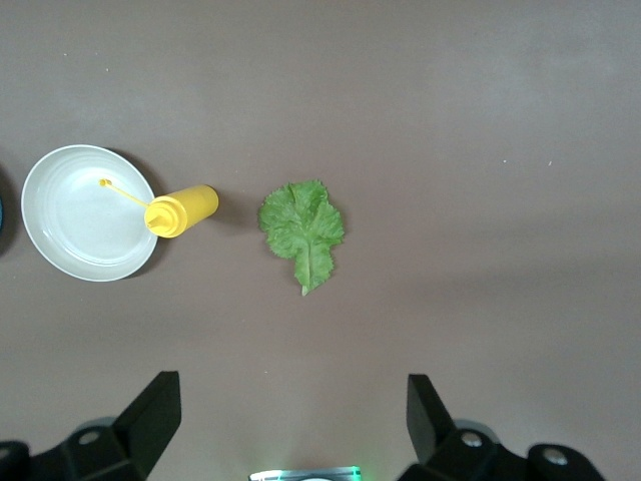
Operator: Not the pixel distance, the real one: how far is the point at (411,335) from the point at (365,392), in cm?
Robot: 12.5
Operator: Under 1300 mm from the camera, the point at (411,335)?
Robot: yes
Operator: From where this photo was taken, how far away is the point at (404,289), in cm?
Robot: 59.7
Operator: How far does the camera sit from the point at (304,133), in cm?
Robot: 54.6
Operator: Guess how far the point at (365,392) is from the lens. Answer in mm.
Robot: 639
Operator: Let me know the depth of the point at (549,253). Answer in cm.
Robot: 58.0
